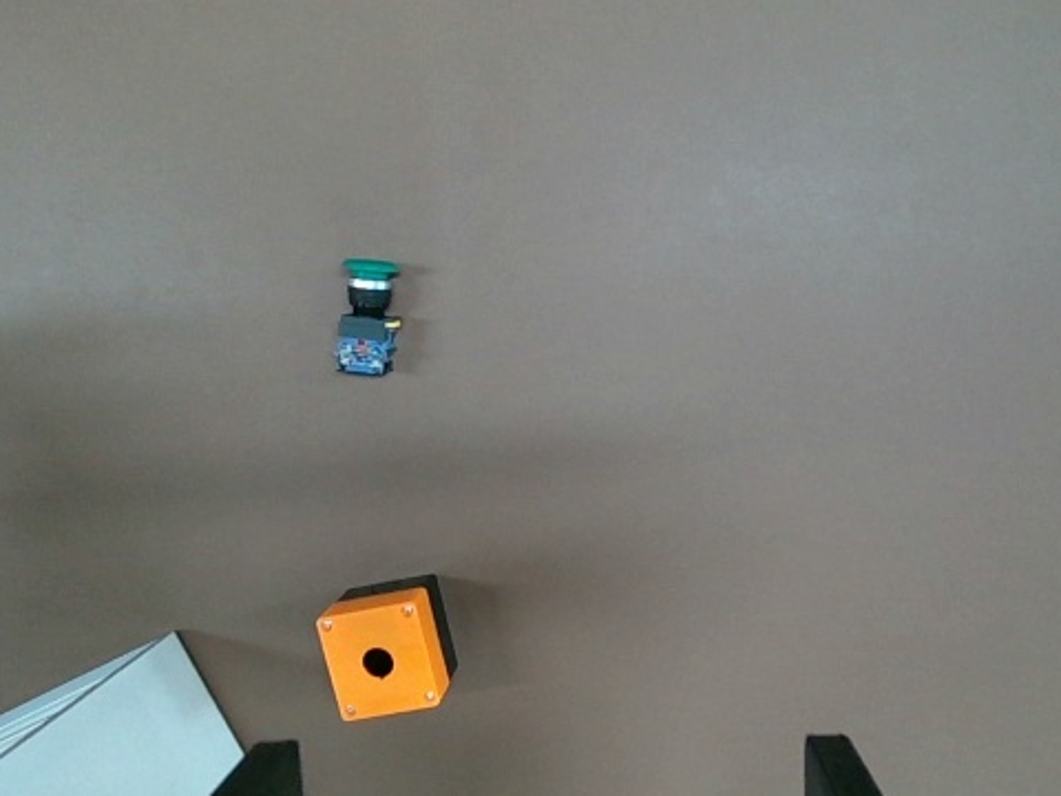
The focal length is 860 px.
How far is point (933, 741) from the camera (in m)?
0.65
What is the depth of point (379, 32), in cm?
57.9
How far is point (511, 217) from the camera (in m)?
0.60
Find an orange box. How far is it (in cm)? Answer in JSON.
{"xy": [387, 646], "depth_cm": 58.8}
